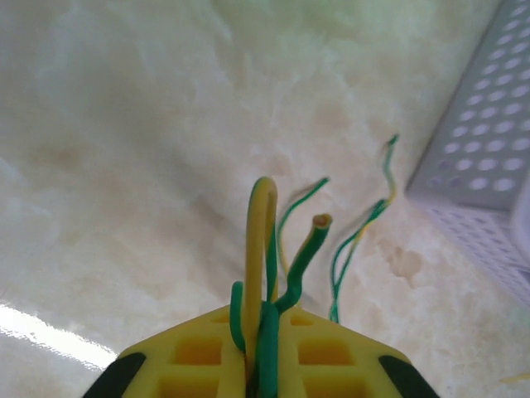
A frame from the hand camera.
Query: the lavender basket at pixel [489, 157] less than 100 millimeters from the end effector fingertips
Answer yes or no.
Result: No
